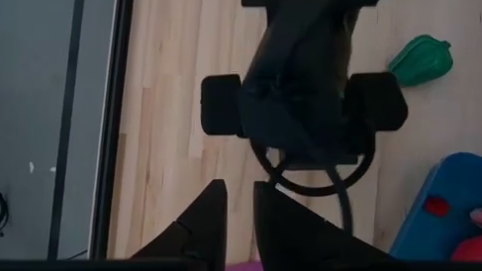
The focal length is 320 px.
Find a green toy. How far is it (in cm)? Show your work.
Pixel: (424, 61)
Edges: (409, 44), (436, 79)
Apparent size = √((436 - 409)² + (79 - 44)²) = 44 px
True size ≈ 4.7 cm
Depth = focal length × true size / apparent size = 320 × 4.7 / 44 = 34.2 cm
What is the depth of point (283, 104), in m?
0.173
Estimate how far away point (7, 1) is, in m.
2.057
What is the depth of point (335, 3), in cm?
17.4
